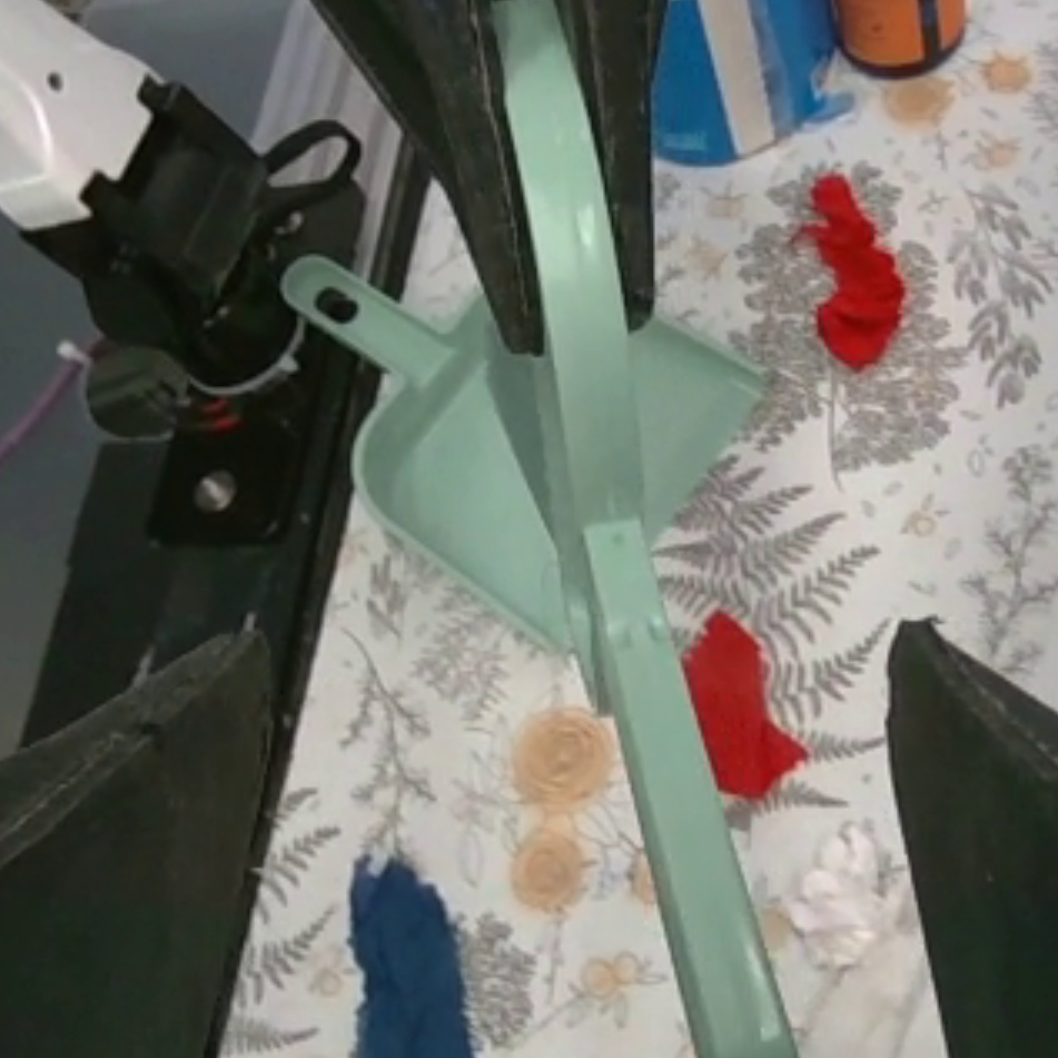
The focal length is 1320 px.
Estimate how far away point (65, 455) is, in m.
0.638
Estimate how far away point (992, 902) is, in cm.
10.9
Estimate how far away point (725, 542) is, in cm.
50.9
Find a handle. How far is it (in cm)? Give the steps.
Pixel: (342, 305)
Edge pixels: (287, 269), (437, 369)
Span in the image = sqrt((437 - 287)^2 + (369 - 269)^2) = 180 px
True span ≈ 8.1 cm
Distance = focal length * true span / span in the image = 1320 * 8.1 / 180 = 59.4 cm
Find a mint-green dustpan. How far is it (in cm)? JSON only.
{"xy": [505, 512], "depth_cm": 54.4}
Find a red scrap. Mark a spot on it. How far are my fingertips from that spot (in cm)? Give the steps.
Where the fingertips would meet: pixel (579, 664), depth ≈ 14.9 cm
Red scrap: pixel (729, 665), depth ≈ 48.1 cm
Ahead = object depth - fingertip depth = 48.1 - 14.9 = 33.2 cm
Right of the fingertips ≈ 5.2 cm
Down from the fingertips ≈ 4.3 cm
Total distance = sqrt(ahead^2 + right^2 + down^2) = sqrt(33.2^2 + 5.2^2 + 4.3^2) = 33.9 cm
